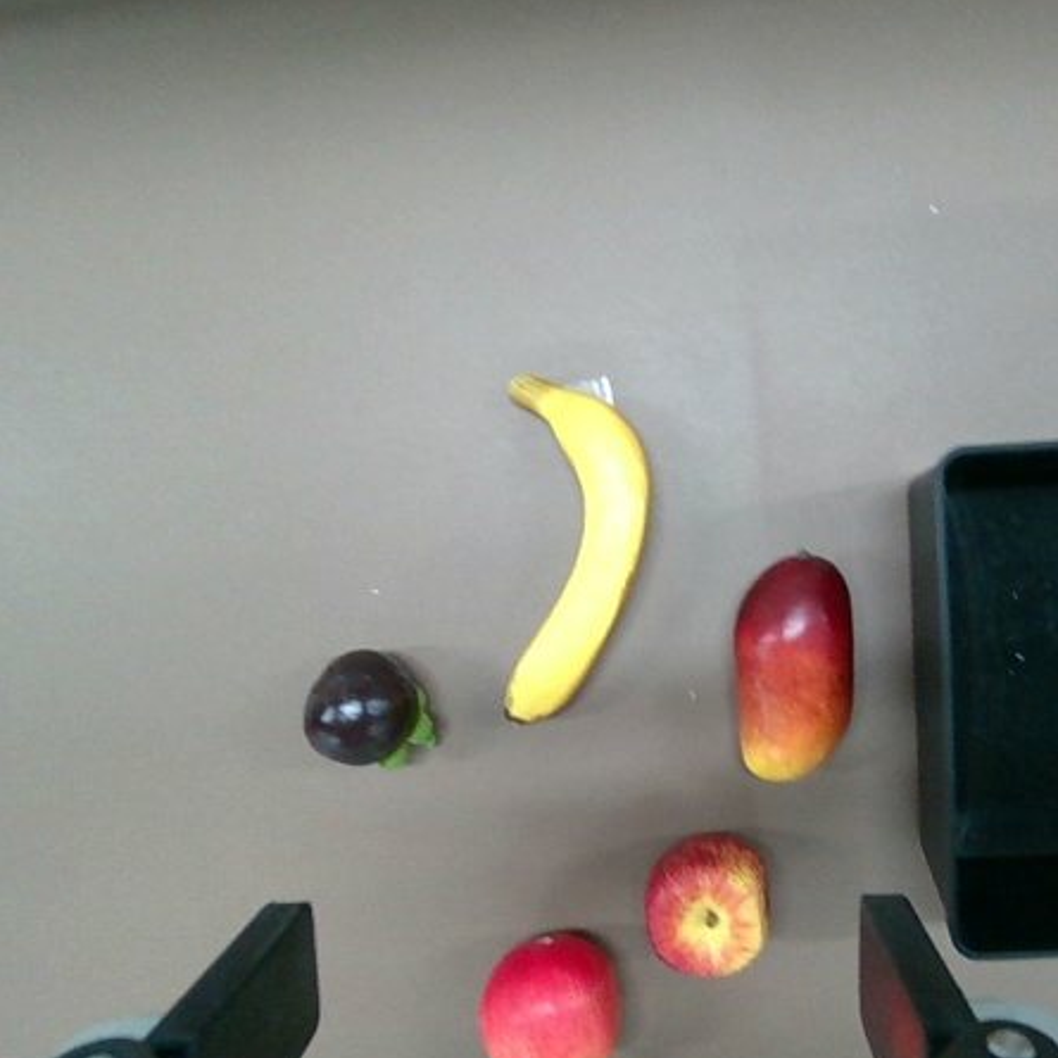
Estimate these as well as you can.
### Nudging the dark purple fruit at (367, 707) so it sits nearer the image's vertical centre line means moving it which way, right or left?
Right

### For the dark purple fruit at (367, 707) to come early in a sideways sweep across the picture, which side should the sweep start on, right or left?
Left

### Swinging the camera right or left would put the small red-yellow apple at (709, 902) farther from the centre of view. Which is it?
Left

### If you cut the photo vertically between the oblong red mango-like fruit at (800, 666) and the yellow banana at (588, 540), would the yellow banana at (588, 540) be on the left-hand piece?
Yes

